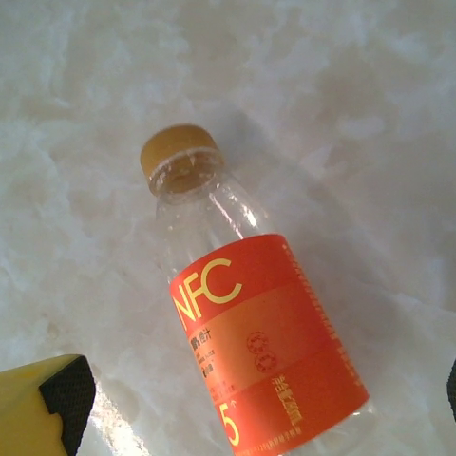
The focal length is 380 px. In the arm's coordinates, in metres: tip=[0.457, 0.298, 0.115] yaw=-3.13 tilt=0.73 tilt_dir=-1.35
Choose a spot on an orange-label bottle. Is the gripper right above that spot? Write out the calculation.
Orange-label bottle: pixel (281, 377)
Where the gripper would land: (291, 360)
Gap right in the picture ~ -0.003 m
Gap up in the picture ~ -0.005 m
Picture right, in the arm's axes = (cos(yaw), sin(yaw)) = (cos(-3.13), sin(-3.13)) = (-1.000, -0.012)
Picture up, in the arm's axes = (-sin(yaw), cos(yaw)) = (0.012, -1.000)
Move = gap right * picture right + gap up * picture up = -0.003 * (-1.000, -0.012) + (-0.005) * (0.012, -1.000) = (0.003, 0.005) m
Target = tip + move = (0.457, 0.298) + (0.003, 0.005) = (0.460, 0.303) m
Distance to move = sqrt(0.003**2 + 0.005**2) = 0.006 m
Lined up (within 0.02 m)? 0.006 < 0.02, so yes
